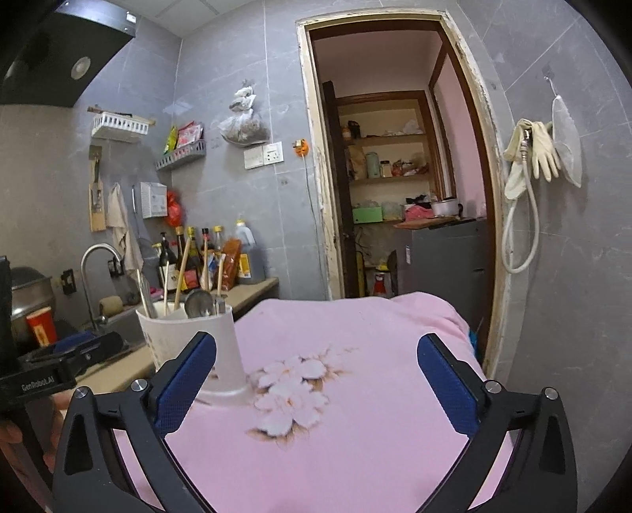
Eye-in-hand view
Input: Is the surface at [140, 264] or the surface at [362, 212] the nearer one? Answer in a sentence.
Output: The surface at [140, 264] is closer to the camera.
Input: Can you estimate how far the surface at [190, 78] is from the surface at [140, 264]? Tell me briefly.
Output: ~103 centimetres
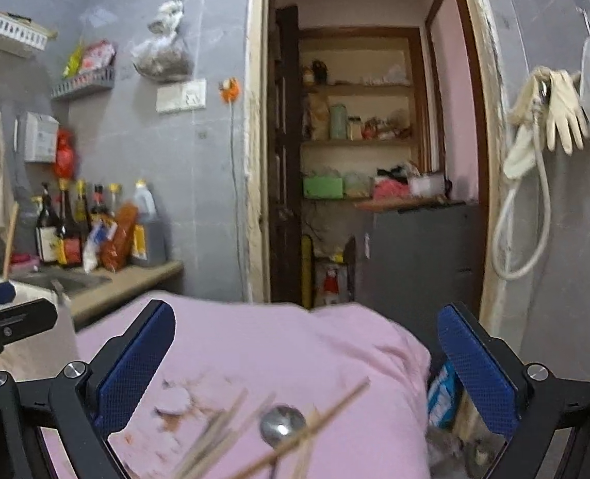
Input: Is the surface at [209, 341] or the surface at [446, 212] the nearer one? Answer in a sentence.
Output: The surface at [209, 341] is closer to the camera.
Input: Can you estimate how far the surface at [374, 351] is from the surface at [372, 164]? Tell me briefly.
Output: ~188 centimetres
